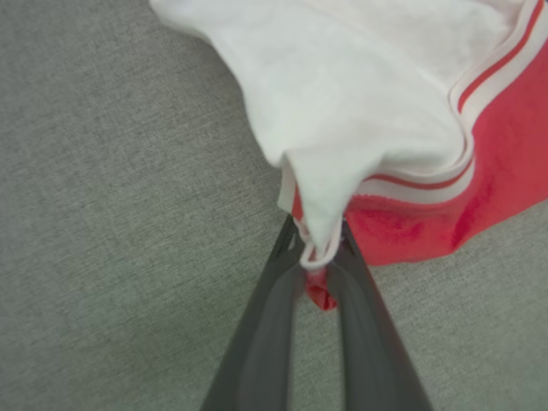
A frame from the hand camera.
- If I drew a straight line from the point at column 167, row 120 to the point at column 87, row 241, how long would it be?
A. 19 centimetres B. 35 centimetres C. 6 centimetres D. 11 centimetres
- C
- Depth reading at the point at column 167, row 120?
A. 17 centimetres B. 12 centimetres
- B
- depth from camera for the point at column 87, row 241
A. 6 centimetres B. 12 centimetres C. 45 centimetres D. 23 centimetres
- B
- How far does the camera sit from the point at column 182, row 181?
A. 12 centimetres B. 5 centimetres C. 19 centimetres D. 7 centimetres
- A
